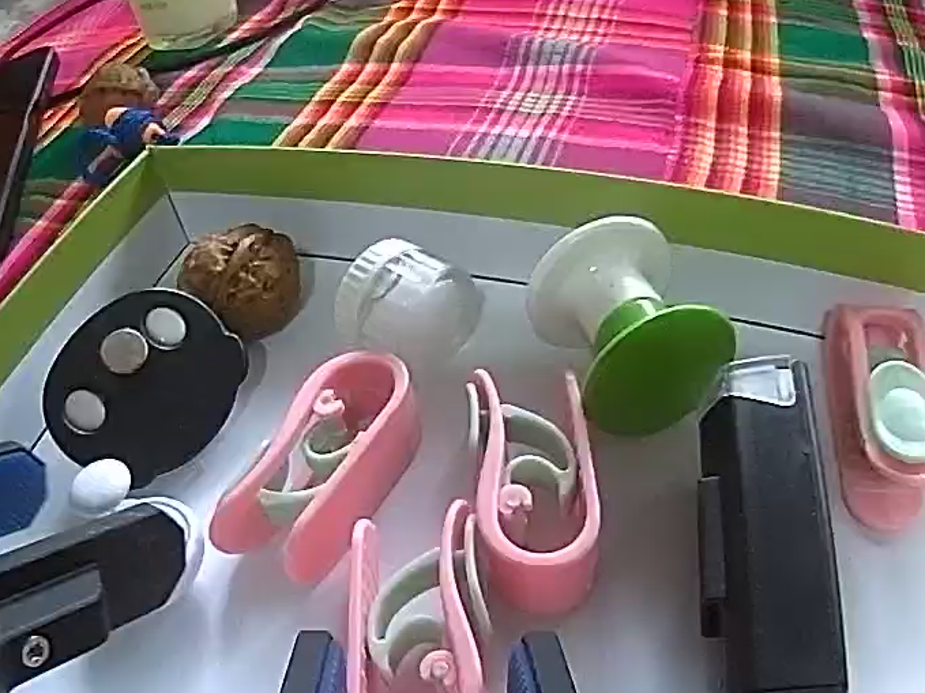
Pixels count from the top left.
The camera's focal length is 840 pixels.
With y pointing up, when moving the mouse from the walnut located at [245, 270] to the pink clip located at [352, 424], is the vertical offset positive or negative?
Negative.
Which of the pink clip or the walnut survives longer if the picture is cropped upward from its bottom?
The walnut.
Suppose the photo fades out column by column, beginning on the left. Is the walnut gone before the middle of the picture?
Yes.
